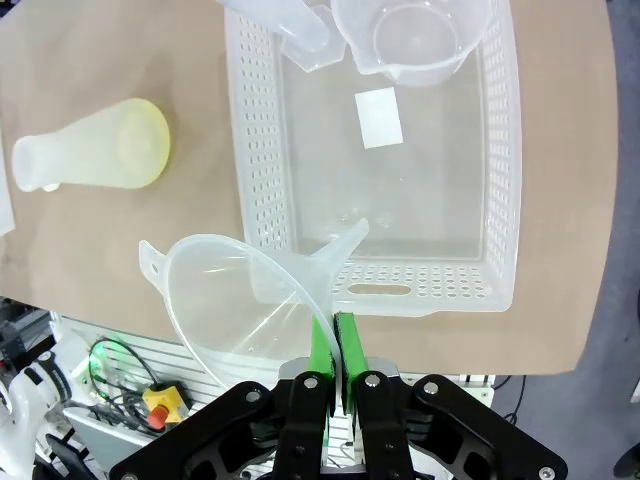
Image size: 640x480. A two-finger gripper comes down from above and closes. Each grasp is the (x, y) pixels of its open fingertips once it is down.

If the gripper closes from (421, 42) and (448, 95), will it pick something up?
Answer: Yes

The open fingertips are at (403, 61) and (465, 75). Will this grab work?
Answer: No

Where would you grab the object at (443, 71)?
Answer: [[429, 53], [436, 82]]

